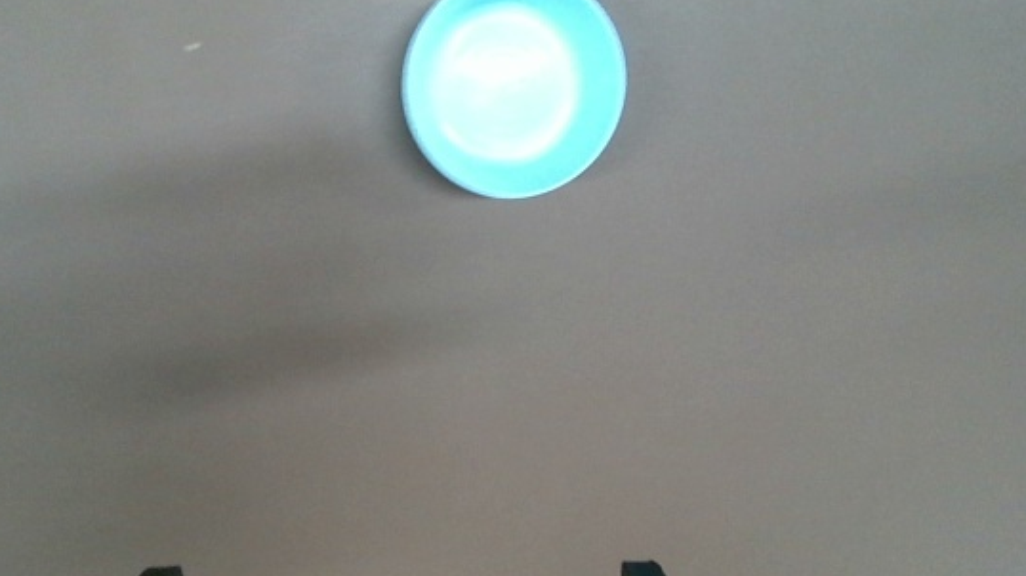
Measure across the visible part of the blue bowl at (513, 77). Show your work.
Actual size ≈ 12.1 cm
Opposite edges: (403, 82), (624, 82)
Size in the image = 624 - 403 = 221 px
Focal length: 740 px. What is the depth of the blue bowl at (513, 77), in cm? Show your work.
Depth = focal length * actual size / size in the image = 740 * 12.1 / 221 = 40.5 cm
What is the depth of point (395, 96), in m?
0.43
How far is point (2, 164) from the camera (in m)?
0.42
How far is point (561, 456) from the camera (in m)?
0.50
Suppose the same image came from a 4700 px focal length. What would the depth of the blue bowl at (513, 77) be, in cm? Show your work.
Depth = focal length * actual size / size in the image = 4700 * 12.1 / 221 = 257.3 cm
